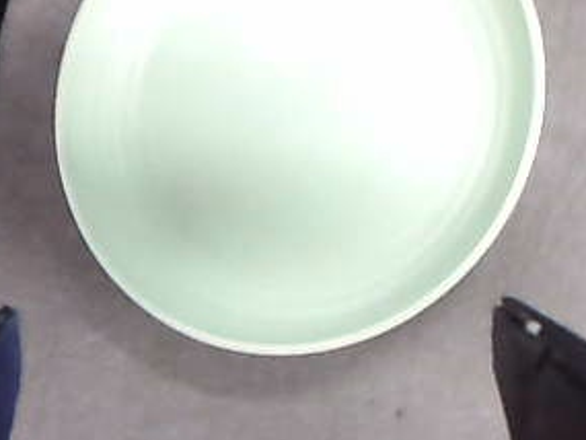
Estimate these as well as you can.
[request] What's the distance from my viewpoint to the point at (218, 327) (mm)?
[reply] 370mm
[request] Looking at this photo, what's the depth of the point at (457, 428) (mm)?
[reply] 354mm
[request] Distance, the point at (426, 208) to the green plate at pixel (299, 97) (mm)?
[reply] 70mm
